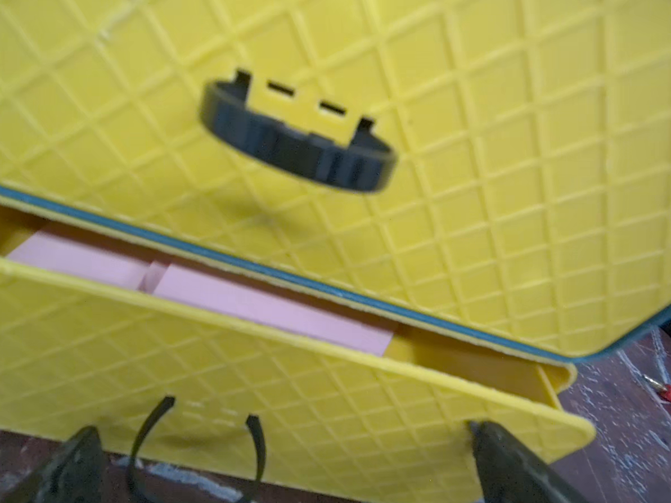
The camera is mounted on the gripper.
Question: Relative to my fingertips, how far to the side is the bottom yellow drawer at (42, 345), in millimetres? Roughly is fine. Number only. Positive means right.
Answer: -56

Question: Compute the up-down displacement of the bottom yellow drawer at (42, 345) from the gripper's pointing axis in the gripper's own frame. Answer in millimetres. Roughly is fine. Number only. Count up as positive.
Answer: +26

